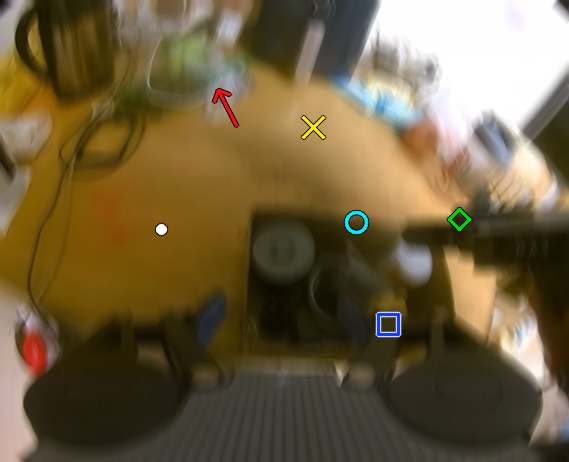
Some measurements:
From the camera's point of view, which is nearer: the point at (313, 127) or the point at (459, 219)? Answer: The point at (459, 219)
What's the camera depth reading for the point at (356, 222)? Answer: 0.274 m
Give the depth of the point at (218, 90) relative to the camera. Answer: 0.414 m
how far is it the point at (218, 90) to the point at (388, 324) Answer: 0.467 m
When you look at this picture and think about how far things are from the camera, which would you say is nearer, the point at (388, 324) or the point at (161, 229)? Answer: The point at (388, 324)
